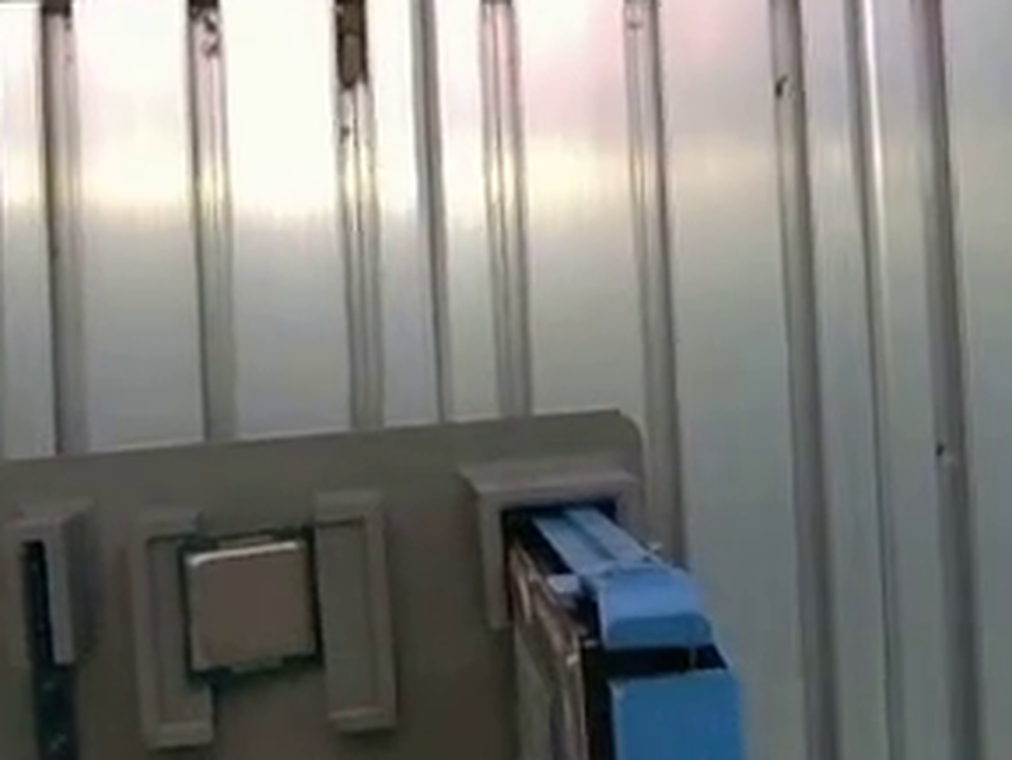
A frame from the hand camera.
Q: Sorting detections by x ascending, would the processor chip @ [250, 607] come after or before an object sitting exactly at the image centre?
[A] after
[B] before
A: B
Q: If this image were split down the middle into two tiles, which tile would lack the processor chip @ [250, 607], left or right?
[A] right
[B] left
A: A
